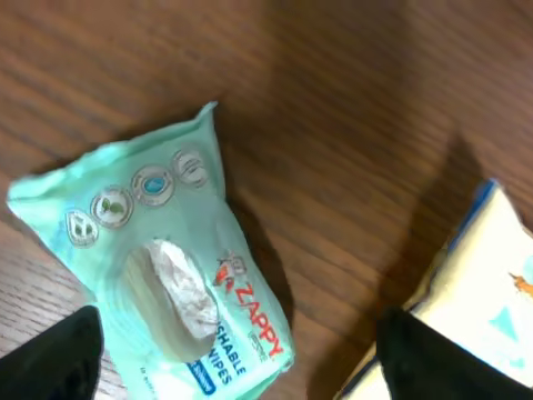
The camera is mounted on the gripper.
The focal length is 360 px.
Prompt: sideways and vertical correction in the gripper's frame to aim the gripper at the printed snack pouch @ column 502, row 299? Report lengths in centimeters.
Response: Right by 10.4 cm / down by 2.3 cm

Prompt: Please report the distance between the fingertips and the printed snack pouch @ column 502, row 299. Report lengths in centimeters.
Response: Approx. 11.3 cm

